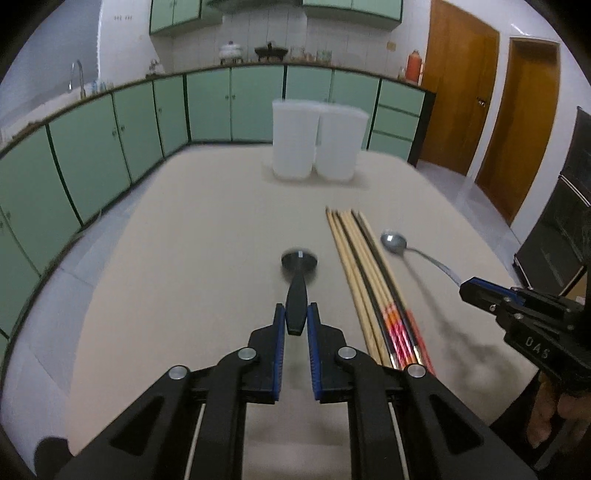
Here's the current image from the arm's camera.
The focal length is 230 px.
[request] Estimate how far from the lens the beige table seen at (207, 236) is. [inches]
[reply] About 10.1 in.
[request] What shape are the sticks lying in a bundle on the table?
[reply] They are long, thin and straight.
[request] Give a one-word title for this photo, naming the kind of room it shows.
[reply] Kitchen
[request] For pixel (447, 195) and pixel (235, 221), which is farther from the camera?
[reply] Pixel (447, 195).
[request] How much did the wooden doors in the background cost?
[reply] The photo can't show what the doors cost.
